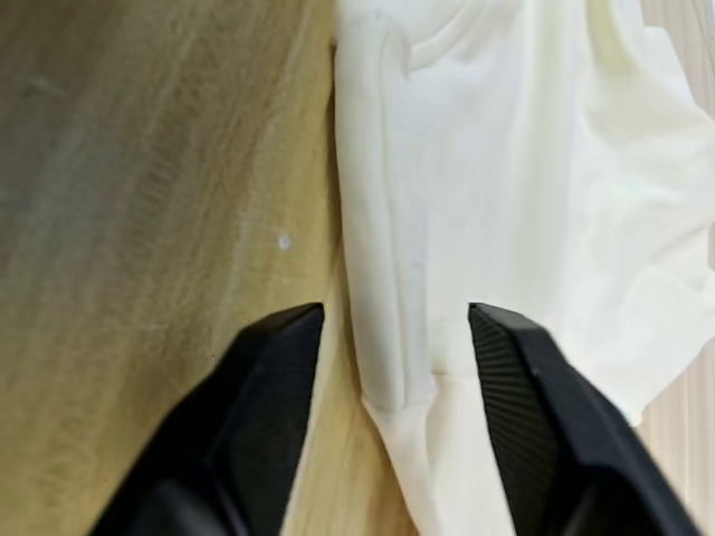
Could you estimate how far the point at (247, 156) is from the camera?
0.103m.
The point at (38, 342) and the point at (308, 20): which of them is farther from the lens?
The point at (308, 20).
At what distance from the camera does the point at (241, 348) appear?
0.067m.
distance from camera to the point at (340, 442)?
0.127m.
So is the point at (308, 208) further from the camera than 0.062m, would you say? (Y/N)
Y.
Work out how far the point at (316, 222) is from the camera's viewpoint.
0.119m.
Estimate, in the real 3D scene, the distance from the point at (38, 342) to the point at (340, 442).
0.095m.
